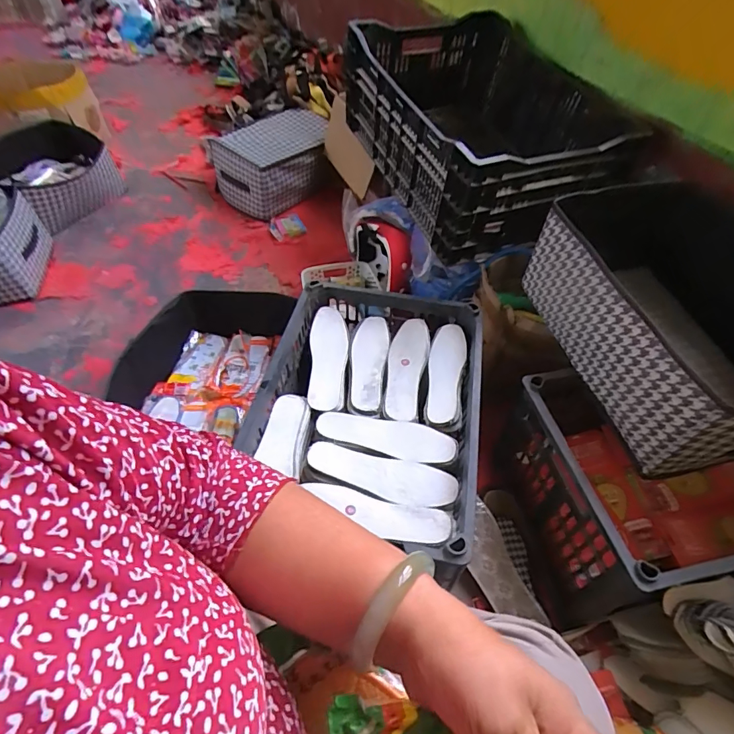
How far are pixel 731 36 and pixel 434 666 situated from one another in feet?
3.39

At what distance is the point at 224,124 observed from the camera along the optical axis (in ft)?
7.11

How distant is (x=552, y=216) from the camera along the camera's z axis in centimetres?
72.7

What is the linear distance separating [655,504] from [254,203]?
4.926ft

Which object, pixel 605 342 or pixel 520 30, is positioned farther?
pixel 520 30

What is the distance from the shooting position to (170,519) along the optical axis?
281 millimetres

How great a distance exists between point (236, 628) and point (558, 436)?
1.904ft

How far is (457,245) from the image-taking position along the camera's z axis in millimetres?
890

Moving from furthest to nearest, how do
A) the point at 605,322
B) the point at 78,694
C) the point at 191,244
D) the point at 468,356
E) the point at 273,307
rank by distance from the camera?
the point at 191,244
the point at 273,307
the point at 468,356
the point at 605,322
the point at 78,694

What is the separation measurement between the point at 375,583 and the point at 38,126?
7.448 ft

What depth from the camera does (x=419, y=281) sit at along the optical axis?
1085mm

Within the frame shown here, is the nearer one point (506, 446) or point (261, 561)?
point (261, 561)

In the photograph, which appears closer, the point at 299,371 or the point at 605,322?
the point at 605,322

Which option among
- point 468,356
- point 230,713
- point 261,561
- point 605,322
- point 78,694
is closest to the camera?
point 78,694

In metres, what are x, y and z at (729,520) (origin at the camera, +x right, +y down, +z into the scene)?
(0.632, 0.268, 0.796)

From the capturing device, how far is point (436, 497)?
2.169 feet

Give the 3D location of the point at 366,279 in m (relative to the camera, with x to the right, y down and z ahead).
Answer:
(-0.001, -0.243, 1.264)

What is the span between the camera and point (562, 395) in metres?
0.81

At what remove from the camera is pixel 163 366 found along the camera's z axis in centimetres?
118.7

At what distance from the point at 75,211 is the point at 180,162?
528 mm

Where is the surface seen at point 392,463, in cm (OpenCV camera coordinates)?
(4.0, 15.0, 70.8)

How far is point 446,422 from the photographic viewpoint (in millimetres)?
750

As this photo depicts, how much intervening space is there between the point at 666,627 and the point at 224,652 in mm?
755
